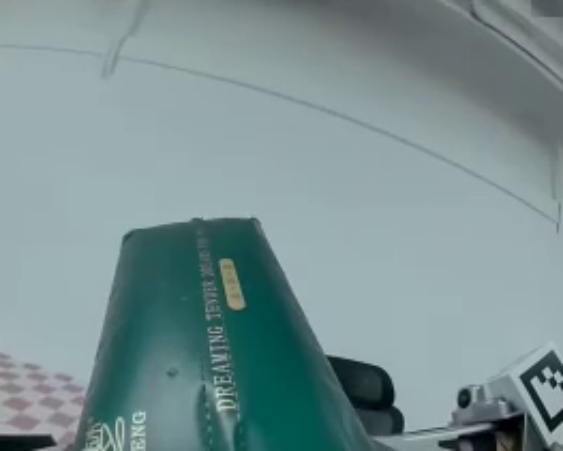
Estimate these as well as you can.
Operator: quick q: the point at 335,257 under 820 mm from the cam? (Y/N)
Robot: N.
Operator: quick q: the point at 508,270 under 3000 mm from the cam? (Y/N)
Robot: Y.
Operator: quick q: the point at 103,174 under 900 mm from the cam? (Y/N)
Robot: N.
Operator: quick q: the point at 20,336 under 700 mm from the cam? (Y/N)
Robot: N.
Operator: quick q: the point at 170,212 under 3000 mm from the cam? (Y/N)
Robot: Y.
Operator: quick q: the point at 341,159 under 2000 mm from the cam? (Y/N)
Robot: Y.
